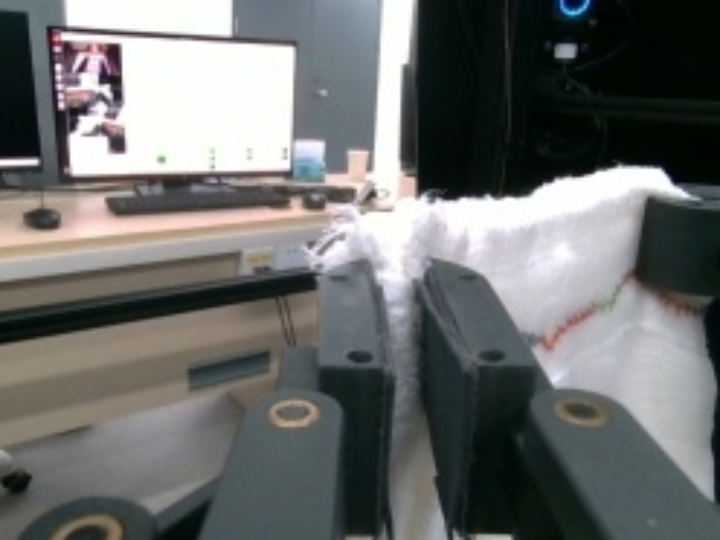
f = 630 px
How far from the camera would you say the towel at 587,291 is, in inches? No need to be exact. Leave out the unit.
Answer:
7
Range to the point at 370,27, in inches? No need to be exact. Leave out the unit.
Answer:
197
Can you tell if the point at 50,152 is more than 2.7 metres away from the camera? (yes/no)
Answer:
no
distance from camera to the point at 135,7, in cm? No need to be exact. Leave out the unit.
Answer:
395
